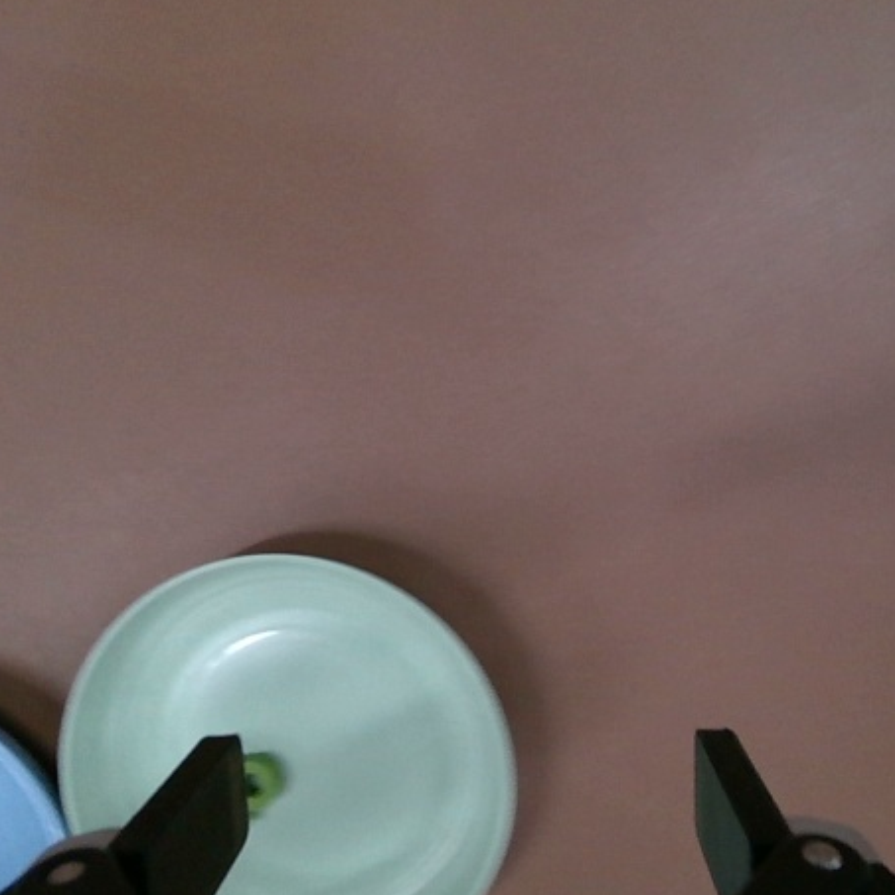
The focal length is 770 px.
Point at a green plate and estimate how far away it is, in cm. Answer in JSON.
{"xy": [364, 712], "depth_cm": 34.6}
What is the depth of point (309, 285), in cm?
33.8
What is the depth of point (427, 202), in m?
0.333
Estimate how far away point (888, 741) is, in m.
0.342
